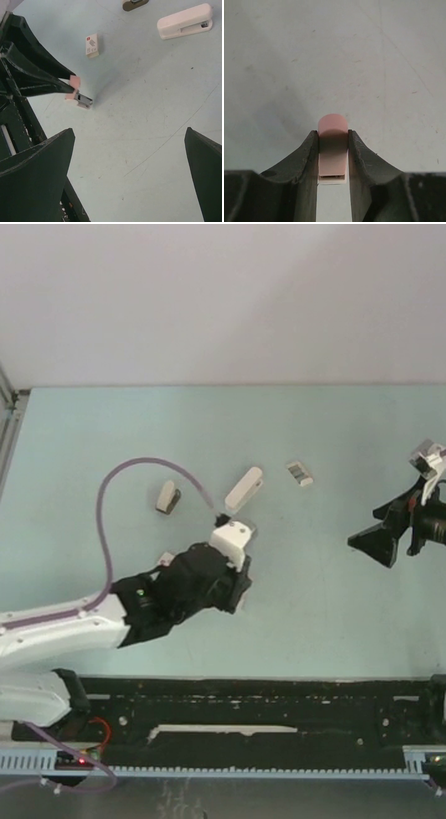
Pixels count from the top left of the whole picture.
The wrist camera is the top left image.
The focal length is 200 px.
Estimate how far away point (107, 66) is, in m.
0.455
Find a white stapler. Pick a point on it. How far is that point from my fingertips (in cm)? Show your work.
Where the fingertips would meet: at (128, 133), depth ≈ 14.9 cm
White stapler: at (185, 21), depth ≈ 38.0 cm
Forward = object depth − fingertip depth = 38.0 − 14.9 = 23.1 cm
Right of the fingertips ≈ 10.6 cm
Down from the fingertips ≈ -18.7 cm
Distance = √(forward² + right² + down²) = √(23.1² + 10.6² + (-18.7)²) = 31.6 cm
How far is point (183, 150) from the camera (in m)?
0.341
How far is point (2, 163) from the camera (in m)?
0.084
